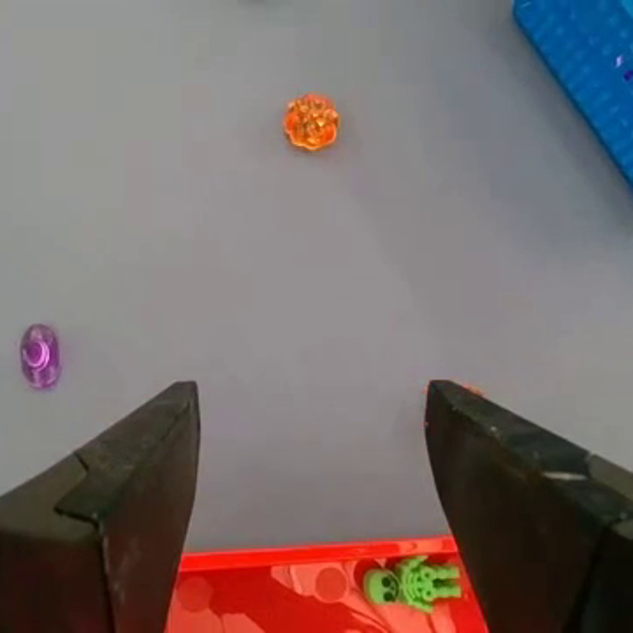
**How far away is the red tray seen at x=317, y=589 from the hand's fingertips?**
13.0 centimeters.

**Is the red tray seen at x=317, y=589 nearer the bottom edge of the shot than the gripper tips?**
Yes.

